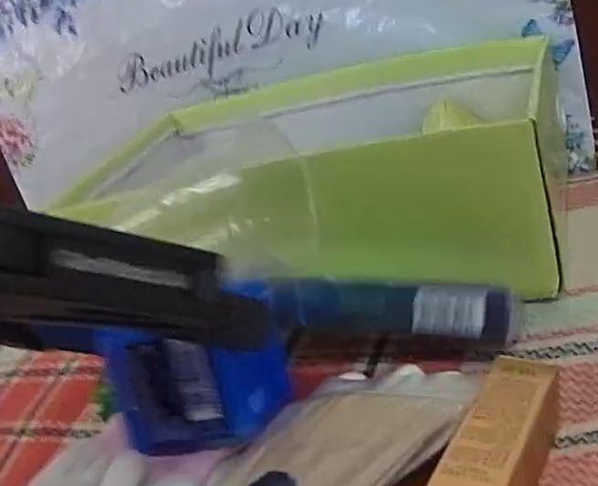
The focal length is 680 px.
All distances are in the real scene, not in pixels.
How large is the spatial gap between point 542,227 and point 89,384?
258 mm

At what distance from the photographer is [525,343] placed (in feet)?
0.909

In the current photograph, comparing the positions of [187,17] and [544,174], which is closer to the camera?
[544,174]

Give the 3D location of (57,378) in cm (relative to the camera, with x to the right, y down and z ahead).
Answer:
(-15.0, 7.6, 39.0)

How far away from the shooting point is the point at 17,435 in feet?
1.156

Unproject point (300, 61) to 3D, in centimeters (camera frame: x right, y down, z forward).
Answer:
(-0.2, -12.2, 44.7)

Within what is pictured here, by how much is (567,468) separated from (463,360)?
0.248 ft

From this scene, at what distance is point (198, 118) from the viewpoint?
492 millimetres

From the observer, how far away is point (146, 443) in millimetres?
242

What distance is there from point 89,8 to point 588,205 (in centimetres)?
38.3

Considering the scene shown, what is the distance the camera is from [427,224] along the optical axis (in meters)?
0.291

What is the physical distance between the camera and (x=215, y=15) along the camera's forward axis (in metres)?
0.452

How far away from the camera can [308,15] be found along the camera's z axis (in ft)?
1.409

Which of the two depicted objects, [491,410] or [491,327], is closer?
[491,410]

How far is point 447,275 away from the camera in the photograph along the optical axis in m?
0.301

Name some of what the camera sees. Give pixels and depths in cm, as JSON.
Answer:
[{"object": "blue box", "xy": [195, 399], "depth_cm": 23.7}, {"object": "tan carton", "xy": [491, 453], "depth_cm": 19.2}]

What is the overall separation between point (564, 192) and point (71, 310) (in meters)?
0.288
